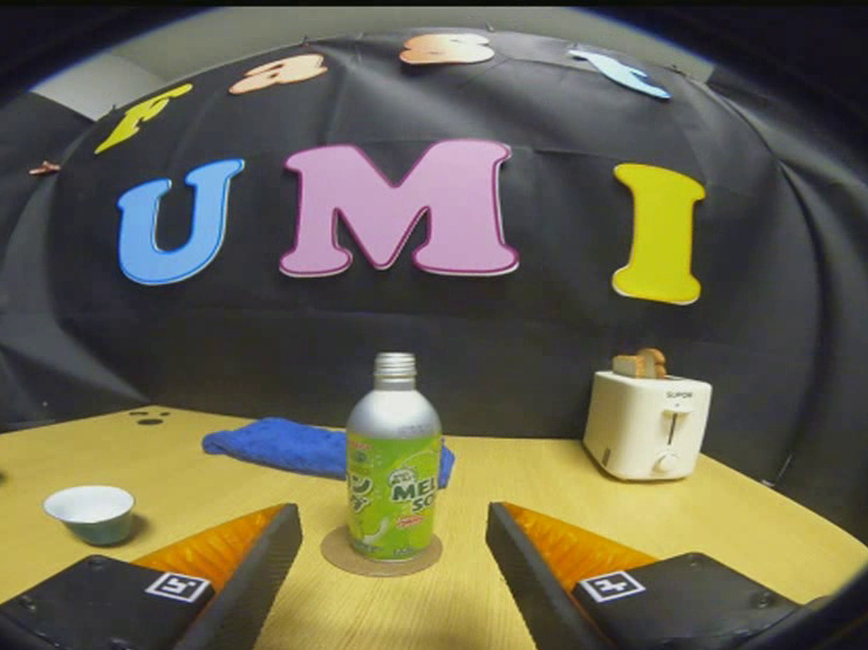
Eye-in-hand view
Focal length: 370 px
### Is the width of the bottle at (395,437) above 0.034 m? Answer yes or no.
Yes

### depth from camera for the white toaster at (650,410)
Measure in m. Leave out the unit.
0.372

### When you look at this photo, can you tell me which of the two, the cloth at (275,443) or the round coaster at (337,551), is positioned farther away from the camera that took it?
cloth

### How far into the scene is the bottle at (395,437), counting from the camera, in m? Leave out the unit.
0.233

